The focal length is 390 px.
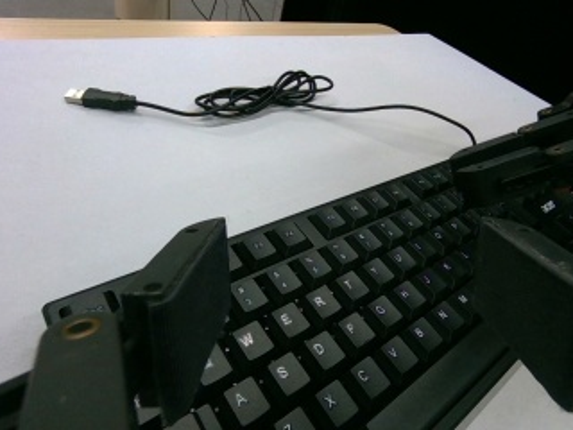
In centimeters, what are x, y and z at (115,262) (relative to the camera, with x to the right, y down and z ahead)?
(-8.3, 2.3, 19.9)

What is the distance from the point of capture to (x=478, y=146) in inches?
8.46

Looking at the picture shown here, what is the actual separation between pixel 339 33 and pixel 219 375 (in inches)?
22.05

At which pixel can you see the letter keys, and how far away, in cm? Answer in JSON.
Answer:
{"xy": [346, 289], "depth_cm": 18.5}

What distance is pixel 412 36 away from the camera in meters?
0.595

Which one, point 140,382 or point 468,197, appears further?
point 468,197

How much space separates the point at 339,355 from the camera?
0.161 m

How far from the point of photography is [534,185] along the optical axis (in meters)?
0.190

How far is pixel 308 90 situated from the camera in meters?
0.355

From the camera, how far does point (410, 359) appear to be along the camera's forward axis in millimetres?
166

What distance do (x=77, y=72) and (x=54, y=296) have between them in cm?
21.3

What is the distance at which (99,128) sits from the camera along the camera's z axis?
275mm

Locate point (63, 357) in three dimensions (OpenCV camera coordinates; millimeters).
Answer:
(-35, 22, 64)

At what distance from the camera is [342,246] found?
0.205 m

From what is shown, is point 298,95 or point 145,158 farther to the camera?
point 298,95

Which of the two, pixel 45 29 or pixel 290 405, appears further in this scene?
pixel 45 29

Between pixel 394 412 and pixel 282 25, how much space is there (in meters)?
0.522

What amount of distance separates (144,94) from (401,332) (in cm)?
26.4
